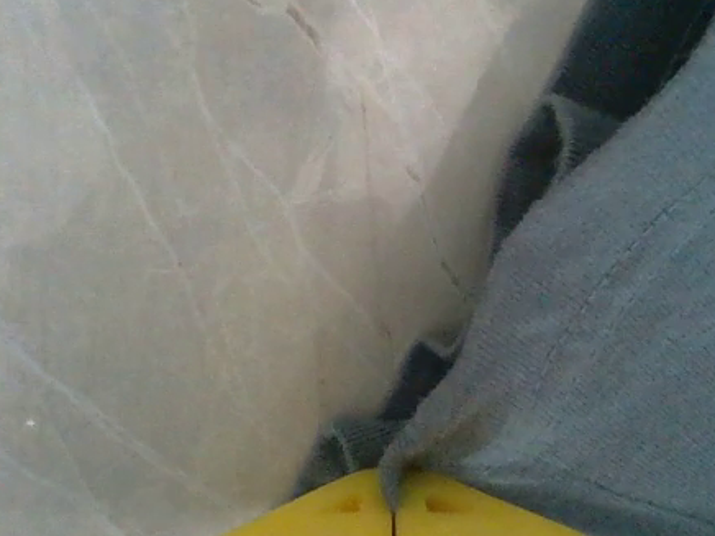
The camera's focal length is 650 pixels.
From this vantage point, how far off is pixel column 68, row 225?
79 mm

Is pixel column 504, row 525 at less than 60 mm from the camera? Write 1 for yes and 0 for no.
0

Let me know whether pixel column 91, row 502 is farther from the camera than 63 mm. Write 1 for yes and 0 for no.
1

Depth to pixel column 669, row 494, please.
102 mm

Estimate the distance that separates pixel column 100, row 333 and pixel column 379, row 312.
37 mm

